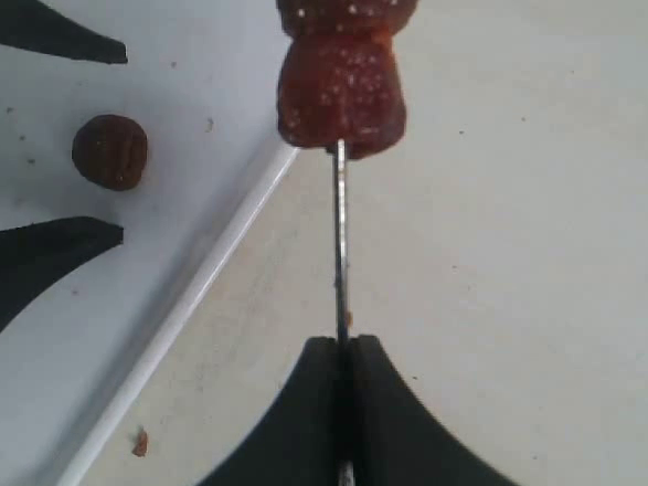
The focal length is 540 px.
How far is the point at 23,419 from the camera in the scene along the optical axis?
0.222 metres

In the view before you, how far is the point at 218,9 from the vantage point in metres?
0.224

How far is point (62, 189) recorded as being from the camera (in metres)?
0.232

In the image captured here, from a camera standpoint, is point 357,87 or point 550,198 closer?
point 357,87

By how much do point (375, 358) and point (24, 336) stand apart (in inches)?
7.13

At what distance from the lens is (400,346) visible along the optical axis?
0.186 metres

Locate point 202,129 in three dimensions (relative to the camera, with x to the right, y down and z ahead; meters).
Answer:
(-0.049, -0.045, 0.218)

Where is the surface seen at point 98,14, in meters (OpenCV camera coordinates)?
(-0.099, -0.101, 0.241)

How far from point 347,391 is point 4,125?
21.7cm

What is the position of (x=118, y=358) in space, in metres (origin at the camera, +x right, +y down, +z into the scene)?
(-0.079, 0.044, 0.214)

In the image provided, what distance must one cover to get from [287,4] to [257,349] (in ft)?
0.431

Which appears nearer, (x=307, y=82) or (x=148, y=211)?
(x=307, y=82)

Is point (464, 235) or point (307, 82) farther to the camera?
point (464, 235)

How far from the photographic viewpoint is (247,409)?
198 millimetres

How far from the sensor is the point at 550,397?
0.171 m

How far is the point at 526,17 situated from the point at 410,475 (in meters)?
0.173

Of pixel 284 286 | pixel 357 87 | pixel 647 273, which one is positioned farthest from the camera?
pixel 284 286

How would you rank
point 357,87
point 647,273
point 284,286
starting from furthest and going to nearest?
point 284,286 → point 647,273 → point 357,87

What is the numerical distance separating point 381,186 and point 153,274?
9.5 cm

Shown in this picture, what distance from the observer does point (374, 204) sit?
195 mm

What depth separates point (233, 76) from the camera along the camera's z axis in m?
0.217

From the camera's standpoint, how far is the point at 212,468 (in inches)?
7.85
